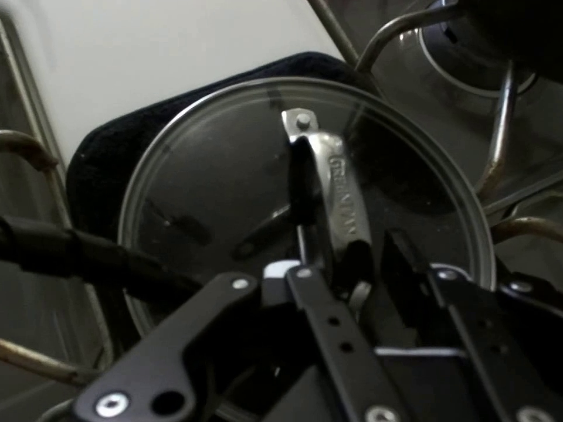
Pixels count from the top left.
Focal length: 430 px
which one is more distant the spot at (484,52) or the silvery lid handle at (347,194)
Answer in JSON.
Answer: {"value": "spot at (484,52)"}
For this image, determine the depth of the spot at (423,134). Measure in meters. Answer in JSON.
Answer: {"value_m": 0.228}
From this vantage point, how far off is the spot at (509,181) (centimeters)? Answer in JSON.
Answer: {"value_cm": 25.9}
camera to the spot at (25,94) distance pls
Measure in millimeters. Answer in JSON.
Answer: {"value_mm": 211}
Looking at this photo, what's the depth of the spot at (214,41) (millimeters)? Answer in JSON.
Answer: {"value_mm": 247}
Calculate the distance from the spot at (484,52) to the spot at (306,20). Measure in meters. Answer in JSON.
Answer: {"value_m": 0.111}
